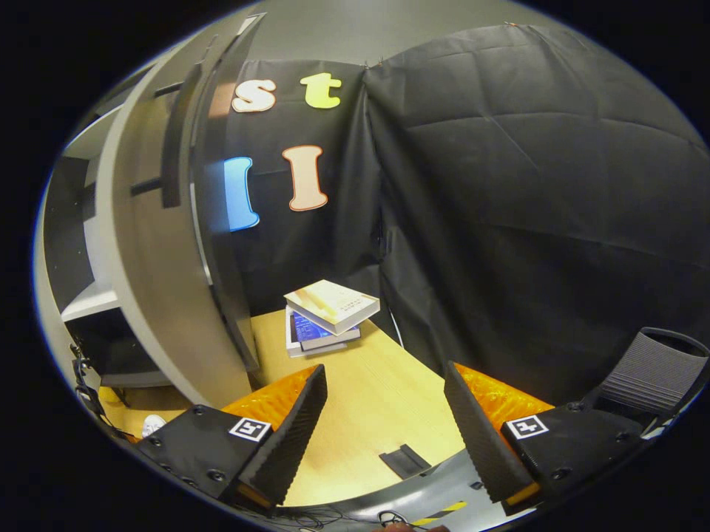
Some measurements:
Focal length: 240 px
Is the distance from the camera to point x=411, y=313 smaller than the distance from the camera to the wooden floor at x=369, y=399?
Answer: No
Please identify which of point x=515, y=261 and point x=226, y=418 is nearest the camera. Tell me briefly.
Answer: It's point x=226, y=418.
How far is point x=240, y=154 away from the wooden floor at x=369, y=399 (centimeters)? No need to be exact. Tell me briefly.
Answer: It comes to 93 cm.
Verify: point x=387, y=213 has smaller depth from the camera than point x=555, y=389.
Answer: No
